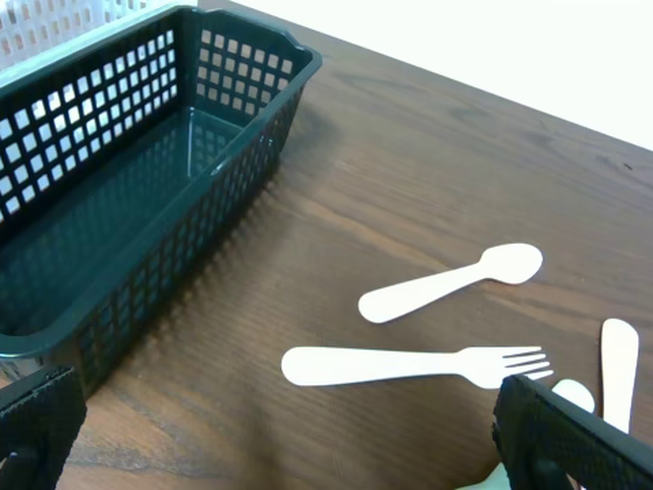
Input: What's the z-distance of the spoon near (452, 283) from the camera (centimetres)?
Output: Somewhere near 32.2 cm.
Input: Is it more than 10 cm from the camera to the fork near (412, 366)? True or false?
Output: True.
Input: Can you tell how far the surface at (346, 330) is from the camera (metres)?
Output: About 0.273 m.
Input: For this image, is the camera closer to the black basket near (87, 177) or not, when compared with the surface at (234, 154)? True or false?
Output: False.
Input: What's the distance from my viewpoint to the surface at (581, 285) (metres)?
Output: 0.357 m from the camera.
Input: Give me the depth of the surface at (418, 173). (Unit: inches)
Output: Roughly 16.1 in.
